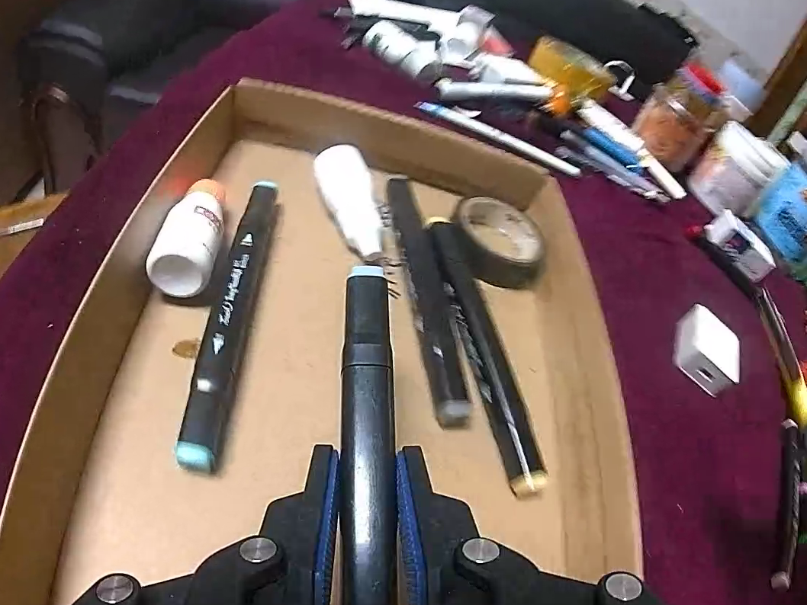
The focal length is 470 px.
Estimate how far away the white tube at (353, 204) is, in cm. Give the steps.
Actual span ~ 2.5 cm
Edge pixels: (328, 214), (376, 197)
Apparent span = sqrt((376 - 328)**2 + (214 - 197)**2) = 51 px
Distance = focal length * actual span / apparent span = 470 * 2.5 / 51 = 23.0 cm
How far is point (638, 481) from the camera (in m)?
0.201
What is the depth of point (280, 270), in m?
0.209
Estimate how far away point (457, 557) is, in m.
0.074
